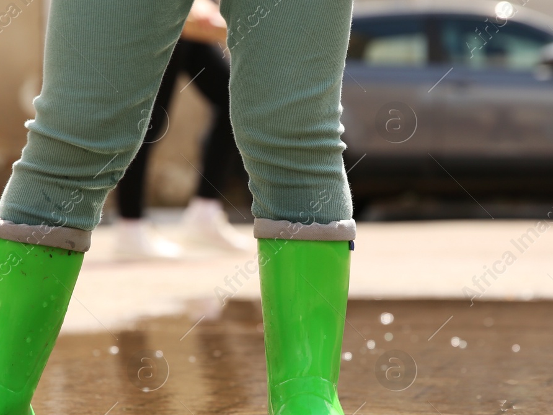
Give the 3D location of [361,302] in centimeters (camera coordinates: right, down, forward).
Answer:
(27, 30, 825)

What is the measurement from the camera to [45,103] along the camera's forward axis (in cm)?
384

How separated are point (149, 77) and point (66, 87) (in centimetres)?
15

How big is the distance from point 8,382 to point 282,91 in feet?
1.97

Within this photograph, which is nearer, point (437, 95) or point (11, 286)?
point (11, 286)

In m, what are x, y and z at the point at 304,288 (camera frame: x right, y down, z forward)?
(0.04, 0.12, 3.96)

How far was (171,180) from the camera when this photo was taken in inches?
922

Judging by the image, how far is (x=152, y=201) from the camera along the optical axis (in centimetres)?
2369

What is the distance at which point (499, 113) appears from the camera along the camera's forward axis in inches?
679

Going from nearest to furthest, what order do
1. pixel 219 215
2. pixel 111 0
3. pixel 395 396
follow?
1. pixel 111 0
2. pixel 395 396
3. pixel 219 215

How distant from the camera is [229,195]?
72.8ft

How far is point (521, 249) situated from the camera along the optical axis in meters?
11.9

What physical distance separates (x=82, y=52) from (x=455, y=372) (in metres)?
1.92

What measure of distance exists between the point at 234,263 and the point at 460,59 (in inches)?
275

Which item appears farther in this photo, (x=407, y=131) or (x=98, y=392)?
(x=407, y=131)

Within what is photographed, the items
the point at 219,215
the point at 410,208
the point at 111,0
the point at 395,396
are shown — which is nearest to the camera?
the point at 111,0

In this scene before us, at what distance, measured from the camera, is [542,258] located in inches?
438

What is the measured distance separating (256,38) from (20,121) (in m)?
21.1

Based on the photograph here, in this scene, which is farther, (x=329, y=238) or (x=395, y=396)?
(x=395, y=396)

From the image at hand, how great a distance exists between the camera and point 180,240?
12.1m

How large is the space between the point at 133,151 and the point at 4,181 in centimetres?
2027

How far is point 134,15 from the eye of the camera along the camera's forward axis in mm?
3811

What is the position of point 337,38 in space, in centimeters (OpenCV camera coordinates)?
(9, -26, 395)
